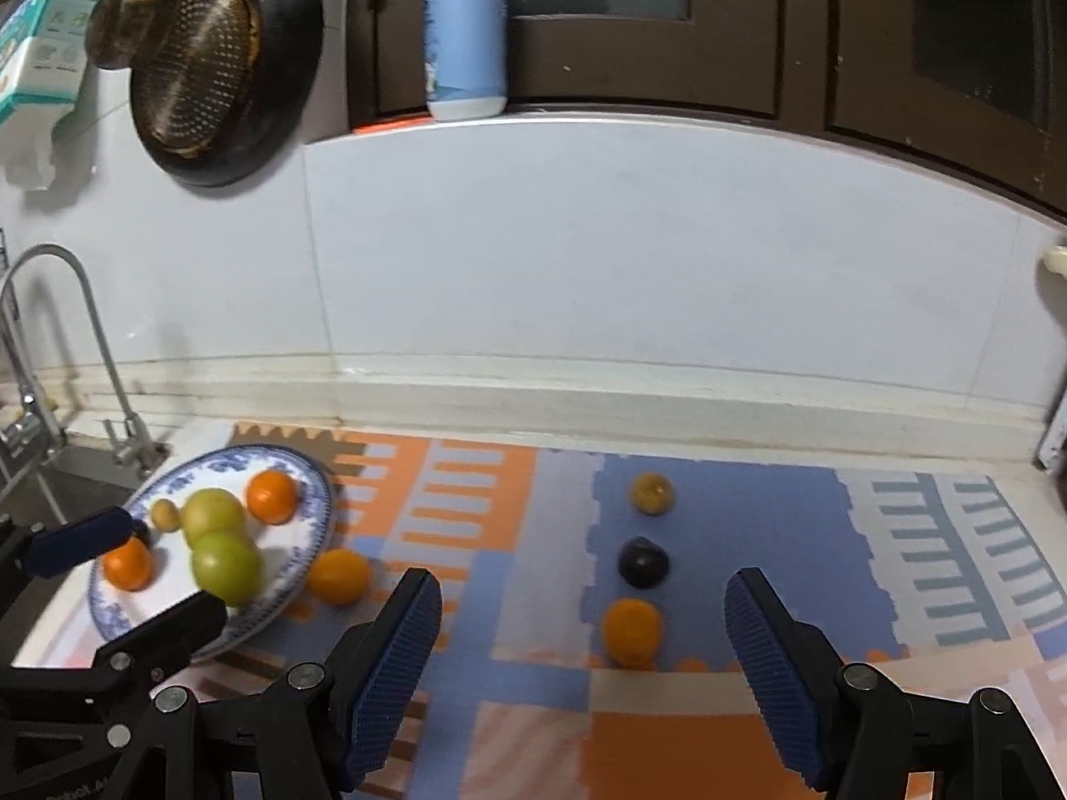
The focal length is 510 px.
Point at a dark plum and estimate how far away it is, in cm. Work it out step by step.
Location: (643, 560)
Edge pixels: (620, 549), (664, 579)
Span in pixels = √((664 - 620)² + (579 - 549)²) = 53 px
Physical span ≈ 3.0 cm
Depth = focal length × physical span / span in pixels = 510 × 3.0 / 53 = 28.9 cm
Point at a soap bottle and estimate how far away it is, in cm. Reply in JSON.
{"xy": [465, 13], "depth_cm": 25.0}
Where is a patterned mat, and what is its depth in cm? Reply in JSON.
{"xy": [658, 735], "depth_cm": 20.8}
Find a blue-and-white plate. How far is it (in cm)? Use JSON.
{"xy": [313, 530], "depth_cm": 29.5}
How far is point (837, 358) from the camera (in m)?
0.372
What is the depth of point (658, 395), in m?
0.388
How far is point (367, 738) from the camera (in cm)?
6.7
